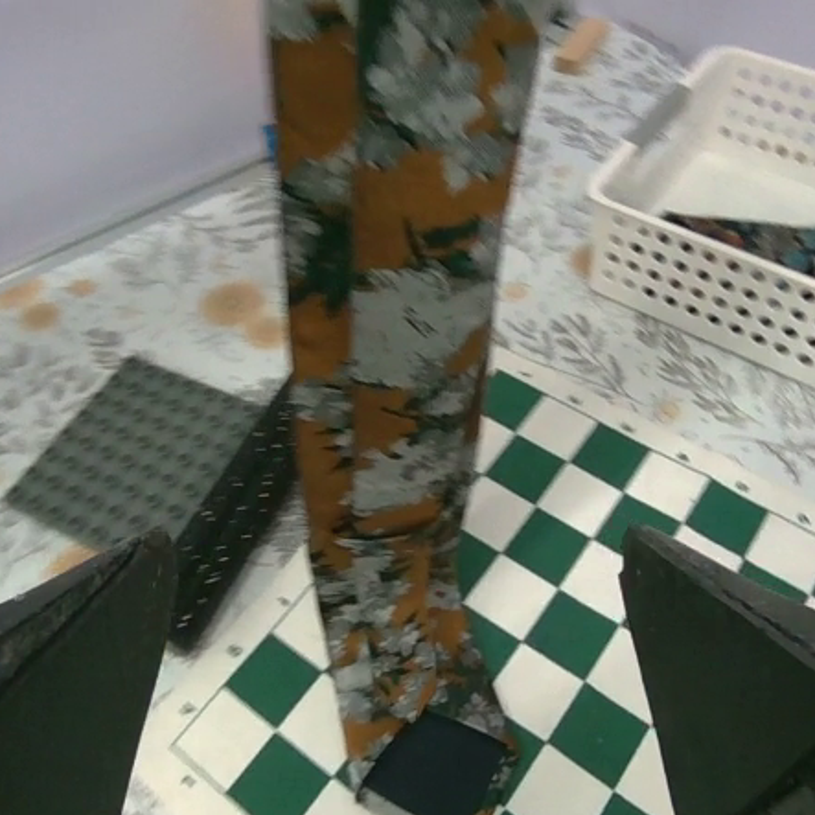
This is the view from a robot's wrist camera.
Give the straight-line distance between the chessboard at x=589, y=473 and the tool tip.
0.342 meters.
